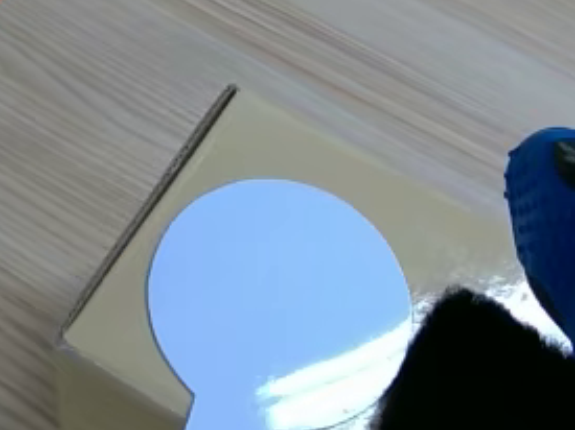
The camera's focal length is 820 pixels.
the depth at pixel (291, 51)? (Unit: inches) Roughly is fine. That's 16 inches.
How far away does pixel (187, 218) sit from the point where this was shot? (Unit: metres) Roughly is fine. Close to 0.23 metres.
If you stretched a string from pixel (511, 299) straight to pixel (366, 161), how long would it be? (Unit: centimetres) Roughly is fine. Estimated: 6 centimetres.
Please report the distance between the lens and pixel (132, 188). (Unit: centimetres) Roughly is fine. Somewhere near 34 centimetres.
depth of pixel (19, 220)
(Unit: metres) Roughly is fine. That's 0.33 metres.
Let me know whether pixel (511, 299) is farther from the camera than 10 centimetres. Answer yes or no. Yes.
